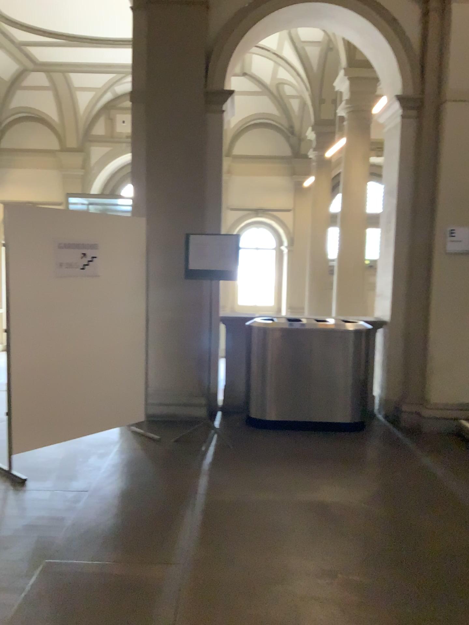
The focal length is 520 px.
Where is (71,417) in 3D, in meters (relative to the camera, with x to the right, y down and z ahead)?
(-1.31, 0.85, 4.14)

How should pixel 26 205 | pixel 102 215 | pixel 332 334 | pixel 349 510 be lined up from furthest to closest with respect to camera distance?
pixel 332 334 → pixel 102 215 → pixel 26 205 → pixel 349 510

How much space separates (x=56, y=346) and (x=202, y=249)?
1.46m

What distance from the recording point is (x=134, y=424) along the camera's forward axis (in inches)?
186

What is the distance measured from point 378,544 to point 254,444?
1.69 m

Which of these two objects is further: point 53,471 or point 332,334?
point 332,334

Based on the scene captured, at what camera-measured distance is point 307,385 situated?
490cm

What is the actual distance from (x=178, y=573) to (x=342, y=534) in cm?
99

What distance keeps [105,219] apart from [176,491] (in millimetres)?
2195

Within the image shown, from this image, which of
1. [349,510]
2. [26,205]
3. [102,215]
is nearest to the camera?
[349,510]

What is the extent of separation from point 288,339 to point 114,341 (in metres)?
1.58

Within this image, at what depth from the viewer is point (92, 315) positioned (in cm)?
421

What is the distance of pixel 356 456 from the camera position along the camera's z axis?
4258 millimetres

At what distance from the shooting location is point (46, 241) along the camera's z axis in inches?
152

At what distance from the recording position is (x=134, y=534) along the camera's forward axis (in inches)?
117

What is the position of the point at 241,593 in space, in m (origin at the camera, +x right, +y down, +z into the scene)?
(0.03, 1.34, 2.47)

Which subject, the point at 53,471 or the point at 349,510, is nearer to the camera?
the point at 349,510

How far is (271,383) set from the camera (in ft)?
16.0

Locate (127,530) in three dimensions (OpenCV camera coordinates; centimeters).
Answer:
(-63, 127, 302)

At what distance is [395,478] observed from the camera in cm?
384

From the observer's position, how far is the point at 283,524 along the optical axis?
3109 millimetres

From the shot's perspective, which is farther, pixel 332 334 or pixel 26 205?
pixel 332 334

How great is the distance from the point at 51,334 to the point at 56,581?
1.88 meters
